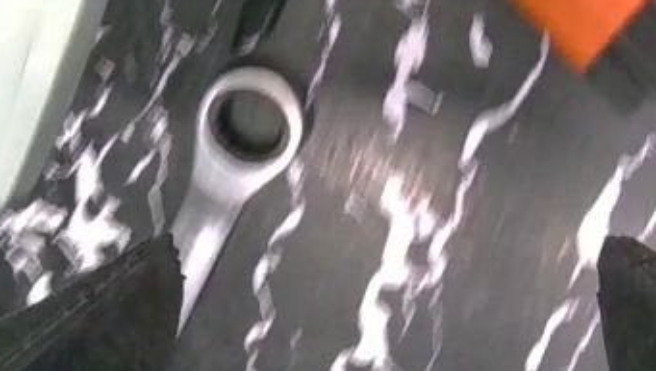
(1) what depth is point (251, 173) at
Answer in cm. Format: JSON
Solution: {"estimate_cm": 25.1}
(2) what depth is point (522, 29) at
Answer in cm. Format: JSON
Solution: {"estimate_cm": 23.0}
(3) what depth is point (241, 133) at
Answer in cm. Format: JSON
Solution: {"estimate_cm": 25.5}
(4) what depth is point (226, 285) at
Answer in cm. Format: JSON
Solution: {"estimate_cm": 27.5}
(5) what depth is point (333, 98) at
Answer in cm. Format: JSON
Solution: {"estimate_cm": 24.9}
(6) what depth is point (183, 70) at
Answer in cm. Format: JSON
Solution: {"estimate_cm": 25.6}
